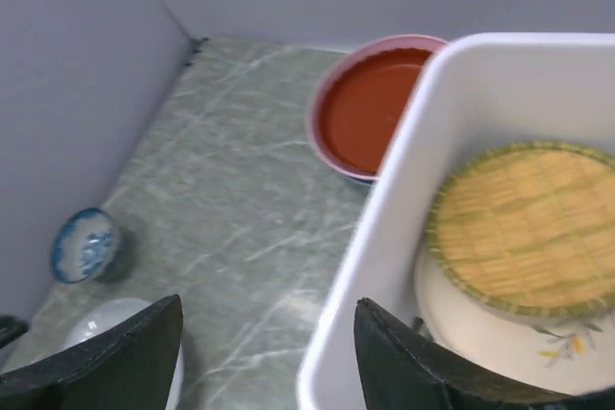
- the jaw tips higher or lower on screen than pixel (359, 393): higher
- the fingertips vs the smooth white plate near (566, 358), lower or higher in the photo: higher
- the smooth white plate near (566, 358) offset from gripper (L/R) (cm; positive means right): 23.3
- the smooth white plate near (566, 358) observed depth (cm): 33.3
